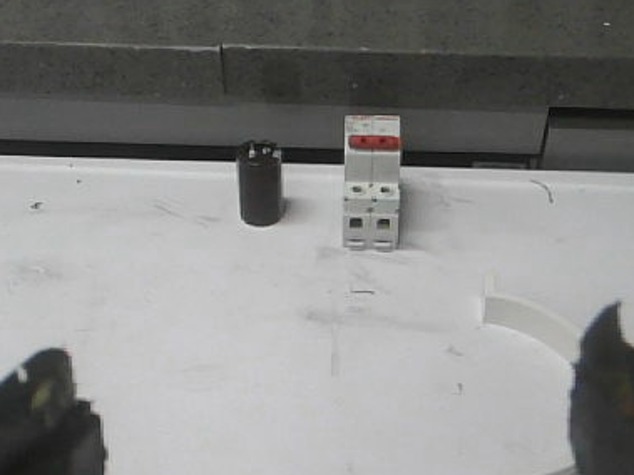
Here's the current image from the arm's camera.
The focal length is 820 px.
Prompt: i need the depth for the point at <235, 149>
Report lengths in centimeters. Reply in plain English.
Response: The z-distance from the camera to the point at <235, 149> is 61.4 centimeters.

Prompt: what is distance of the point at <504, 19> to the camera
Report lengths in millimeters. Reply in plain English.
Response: The point at <504, 19> sits 578 millimeters from the camera.

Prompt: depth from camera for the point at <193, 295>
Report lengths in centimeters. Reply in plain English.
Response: The distance between the lens and the point at <193, 295> is 50.1 centimeters.

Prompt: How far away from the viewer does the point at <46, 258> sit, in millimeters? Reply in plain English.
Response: The point at <46, 258> appears at a camera distance of 529 millimeters.

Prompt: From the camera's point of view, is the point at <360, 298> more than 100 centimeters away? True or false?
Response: False.

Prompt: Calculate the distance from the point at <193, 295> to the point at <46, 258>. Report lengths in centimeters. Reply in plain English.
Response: As the crow flies, the point at <193, 295> to the point at <46, 258> is 10.4 centimeters.

